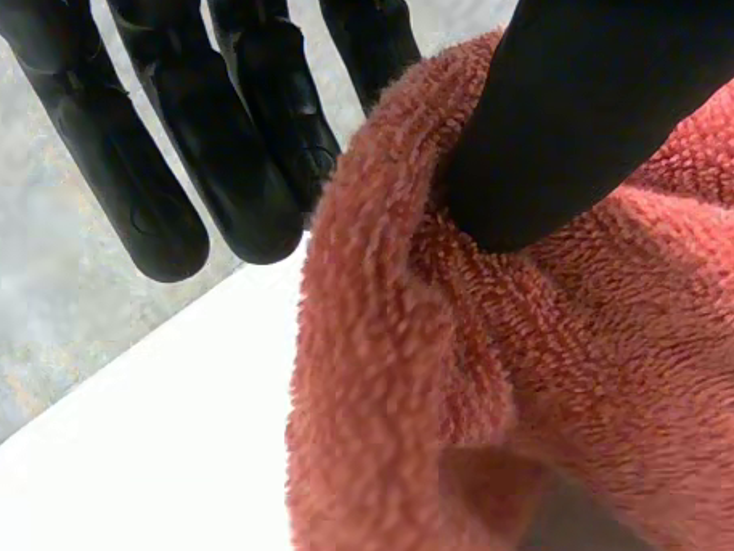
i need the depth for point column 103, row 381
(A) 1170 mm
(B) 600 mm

B

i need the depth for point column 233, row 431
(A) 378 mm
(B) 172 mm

A

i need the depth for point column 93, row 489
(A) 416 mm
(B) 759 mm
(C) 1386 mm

A

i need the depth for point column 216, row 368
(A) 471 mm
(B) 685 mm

A

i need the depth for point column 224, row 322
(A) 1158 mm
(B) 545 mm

B

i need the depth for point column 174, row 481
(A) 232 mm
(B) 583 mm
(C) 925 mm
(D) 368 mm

D

